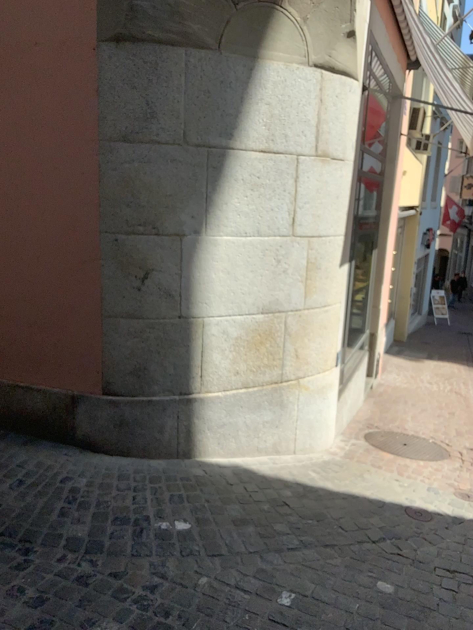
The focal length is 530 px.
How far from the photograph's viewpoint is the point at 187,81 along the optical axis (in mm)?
2973

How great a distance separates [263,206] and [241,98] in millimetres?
643

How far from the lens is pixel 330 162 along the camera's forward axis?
353 cm

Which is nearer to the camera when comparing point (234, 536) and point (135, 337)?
point (234, 536)

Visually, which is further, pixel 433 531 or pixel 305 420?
pixel 305 420

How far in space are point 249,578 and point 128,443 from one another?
1.26m

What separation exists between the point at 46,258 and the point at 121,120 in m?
0.94

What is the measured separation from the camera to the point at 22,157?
3.15 metres

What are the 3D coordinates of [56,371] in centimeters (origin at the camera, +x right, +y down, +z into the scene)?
(-115, 37, 338)

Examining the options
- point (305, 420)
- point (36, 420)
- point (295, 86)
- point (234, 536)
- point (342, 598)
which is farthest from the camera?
point (305, 420)

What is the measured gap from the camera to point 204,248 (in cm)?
321

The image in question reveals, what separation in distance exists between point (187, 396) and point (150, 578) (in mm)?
1203

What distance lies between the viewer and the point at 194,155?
307 centimetres

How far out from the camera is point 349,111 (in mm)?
3545

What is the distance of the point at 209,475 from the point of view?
329cm

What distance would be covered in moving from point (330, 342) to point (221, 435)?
3.53 feet

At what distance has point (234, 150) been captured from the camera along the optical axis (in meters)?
3.15

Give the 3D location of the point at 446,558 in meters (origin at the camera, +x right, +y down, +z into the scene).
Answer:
(1.09, 1.28, 2.77)

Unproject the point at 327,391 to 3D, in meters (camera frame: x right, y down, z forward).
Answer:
(0.68, 0.59, 4.02)

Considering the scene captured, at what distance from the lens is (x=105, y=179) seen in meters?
3.03

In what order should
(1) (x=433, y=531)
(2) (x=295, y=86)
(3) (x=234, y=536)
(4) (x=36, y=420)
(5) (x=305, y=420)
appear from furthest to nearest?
(5) (x=305, y=420) → (4) (x=36, y=420) → (2) (x=295, y=86) → (1) (x=433, y=531) → (3) (x=234, y=536)

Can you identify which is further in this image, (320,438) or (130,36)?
(320,438)

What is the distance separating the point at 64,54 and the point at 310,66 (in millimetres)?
1452
